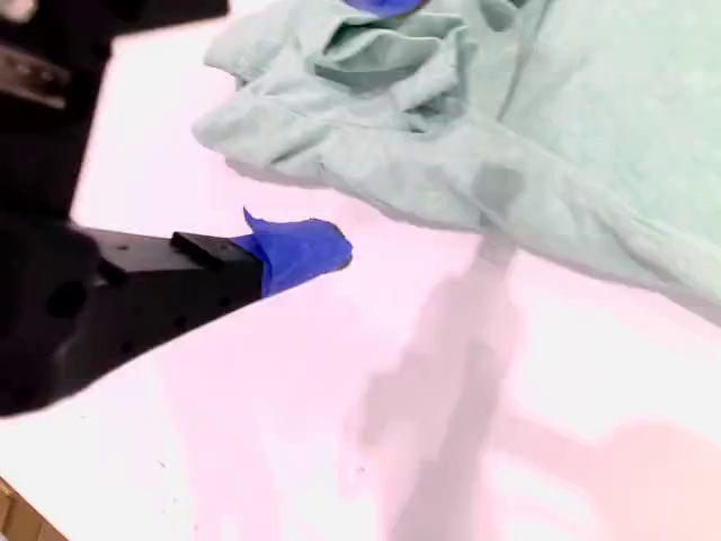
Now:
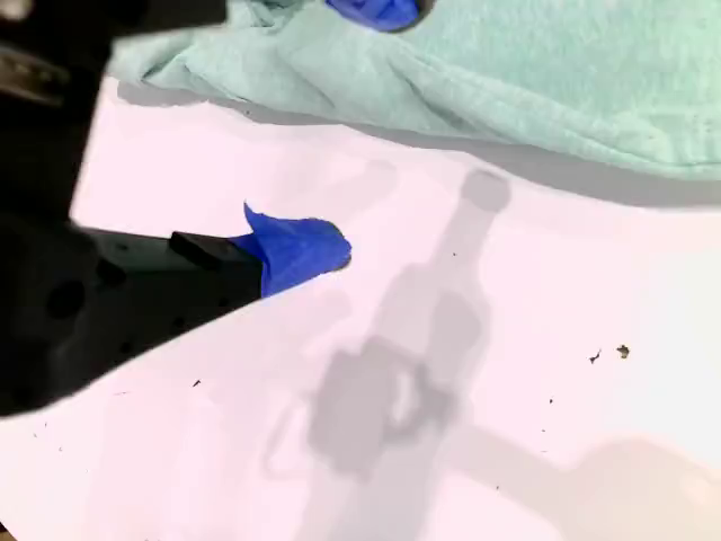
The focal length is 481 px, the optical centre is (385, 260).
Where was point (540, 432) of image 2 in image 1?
out of view
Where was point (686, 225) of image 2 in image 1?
out of view
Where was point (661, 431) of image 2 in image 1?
out of view
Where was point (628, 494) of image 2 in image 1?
out of view
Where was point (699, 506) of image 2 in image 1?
out of view
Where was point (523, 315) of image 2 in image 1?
out of view
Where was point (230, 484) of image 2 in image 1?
out of view
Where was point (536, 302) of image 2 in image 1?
out of view
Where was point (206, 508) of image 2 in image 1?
out of view
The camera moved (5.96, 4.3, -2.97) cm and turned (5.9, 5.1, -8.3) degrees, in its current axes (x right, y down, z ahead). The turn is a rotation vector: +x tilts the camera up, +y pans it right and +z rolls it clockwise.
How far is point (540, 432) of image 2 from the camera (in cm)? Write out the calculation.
Same point in image 1: out of view, so can't triangulate
Depth: about 15.6 cm
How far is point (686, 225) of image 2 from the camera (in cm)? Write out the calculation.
Same point in image 1: out of view, so can't triangulate
Depth: about 14.7 cm
